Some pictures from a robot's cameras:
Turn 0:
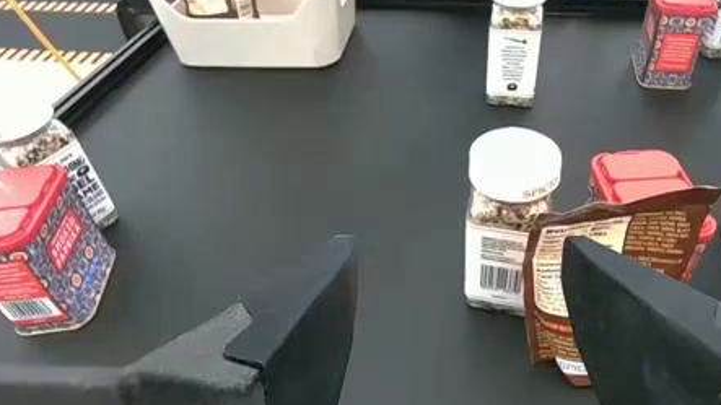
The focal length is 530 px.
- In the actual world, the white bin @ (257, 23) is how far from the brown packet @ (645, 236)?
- 0.424 meters
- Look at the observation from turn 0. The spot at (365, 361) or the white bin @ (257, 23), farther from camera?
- the white bin @ (257, 23)
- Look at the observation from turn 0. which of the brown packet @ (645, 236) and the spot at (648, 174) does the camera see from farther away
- the spot at (648, 174)
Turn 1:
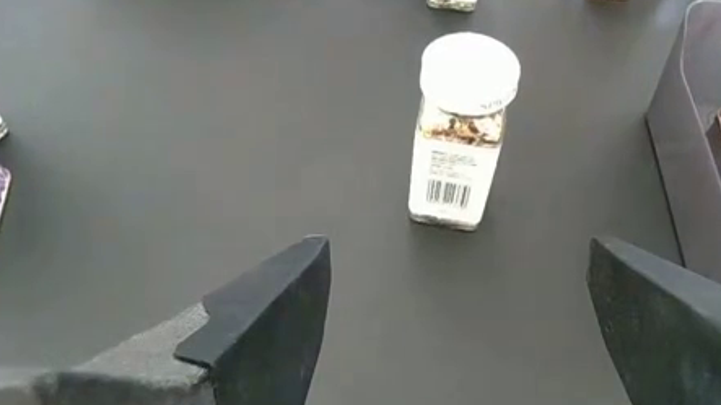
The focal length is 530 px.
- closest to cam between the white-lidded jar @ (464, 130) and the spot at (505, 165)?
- the white-lidded jar @ (464, 130)
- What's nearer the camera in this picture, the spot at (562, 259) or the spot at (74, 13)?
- the spot at (562, 259)
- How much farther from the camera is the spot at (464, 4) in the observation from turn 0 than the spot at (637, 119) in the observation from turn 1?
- 0.254 meters
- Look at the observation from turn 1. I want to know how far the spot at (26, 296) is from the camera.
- 0.287 meters
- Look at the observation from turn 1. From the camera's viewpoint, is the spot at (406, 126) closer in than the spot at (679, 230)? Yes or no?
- no
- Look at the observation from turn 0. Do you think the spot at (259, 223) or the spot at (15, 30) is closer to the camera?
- the spot at (259, 223)
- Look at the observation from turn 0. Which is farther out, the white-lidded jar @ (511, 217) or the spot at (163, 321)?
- the spot at (163, 321)
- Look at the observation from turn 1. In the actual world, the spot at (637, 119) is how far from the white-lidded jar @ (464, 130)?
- 0.193 meters
